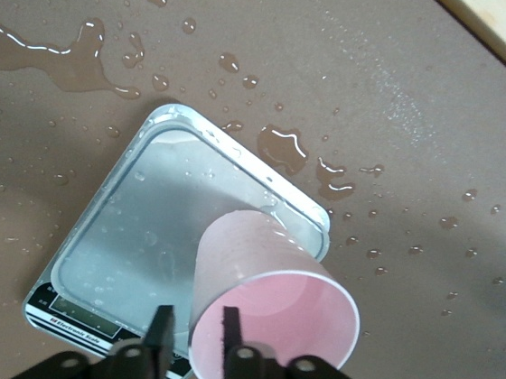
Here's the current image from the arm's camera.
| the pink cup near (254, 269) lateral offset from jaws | 25 mm right |
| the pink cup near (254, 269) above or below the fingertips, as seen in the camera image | above |
